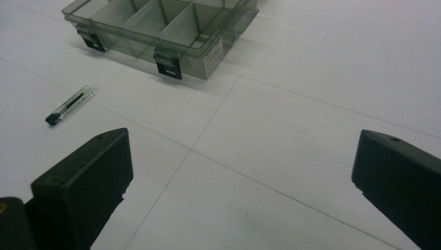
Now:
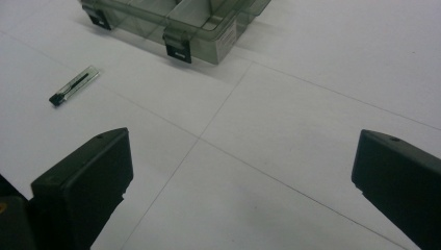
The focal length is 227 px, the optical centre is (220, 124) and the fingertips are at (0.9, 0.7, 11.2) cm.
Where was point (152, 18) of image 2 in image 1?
[143, 39]
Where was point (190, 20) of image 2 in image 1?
[179, 40]
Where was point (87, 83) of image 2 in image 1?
[82, 103]
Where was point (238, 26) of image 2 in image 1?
[224, 43]
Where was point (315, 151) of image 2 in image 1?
[302, 157]
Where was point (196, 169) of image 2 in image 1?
[188, 179]
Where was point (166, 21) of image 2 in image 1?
[157, 41]
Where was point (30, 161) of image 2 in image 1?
[28, 179]
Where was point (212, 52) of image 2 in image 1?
[201, 68]
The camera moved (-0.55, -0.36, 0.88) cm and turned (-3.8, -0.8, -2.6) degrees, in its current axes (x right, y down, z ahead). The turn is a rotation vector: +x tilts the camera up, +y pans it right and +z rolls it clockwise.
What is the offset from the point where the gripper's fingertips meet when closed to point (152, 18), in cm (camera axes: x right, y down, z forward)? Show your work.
Same point in image 1: (143, 39)
Lens distortion: small
Without the rotation = (143, 39) rotated by (3.8, 0.8, 2.6) degrees = (149, 18)
Parallax in x = 149 − 152 = -3 px, too small to triangulate
Depth by eye ≈ 20.5 cm
Right of the camera = (x − centre x) × depth ÷ focal length = (152 − 220) × 20.5 ÷ 227 = -6.1 cm
Down from the camera = (y − centre y) × depth ÷ focal length = (18 − 124) × 20.5 ÷ 227 = -9.6 cm
From the fingertips = (right, down, depth) − fingertips = (-6.1, -9.6, 20.5) − (0.9, 0.7, 11.2) = (-7.0, -10.3, 9.3) cm
Is that point where the fingertips would close? no
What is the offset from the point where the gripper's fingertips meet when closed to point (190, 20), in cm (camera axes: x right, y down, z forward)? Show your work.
Same point in image 1: (179, 40)
Lens distortion: small
Without the rotation = (179, 40) rotated by (3.8, 0.8, 2.6) degrees = (185, 21)
Parallax in x = 185 − 190 = -5 px, too small to triangulate
Depth by eye ≈ 22.7 cm
Right of the camera = (x − centre x) × depth ÷ focal length = (190 − 220) × 22.7 ÷ 227 = -3.0 cm
Down from the camera = (y − centre y) × depth ÷ focal length = (20 − 124) × 22.7 ÷ 227 = -10.4 cm
From the fingertips = (right, down, depth) − fingertips = (-3.0, -10.4, 22.7) − (0.9, 0.7, 11.2) = (-3.9, -11.1, 11.5) cm
Is that point where the fingertips would close? no
